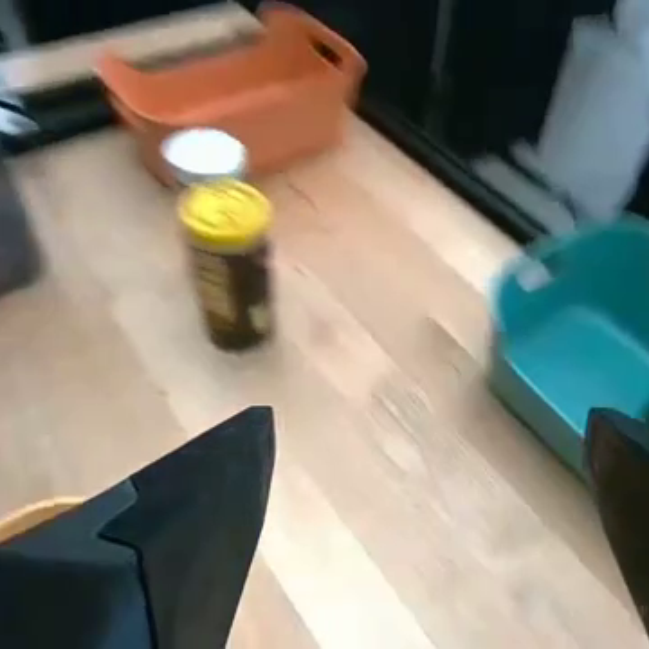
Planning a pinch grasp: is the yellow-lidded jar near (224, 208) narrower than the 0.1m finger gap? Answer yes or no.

yes

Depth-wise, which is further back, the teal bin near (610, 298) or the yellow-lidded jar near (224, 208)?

The teal bin.

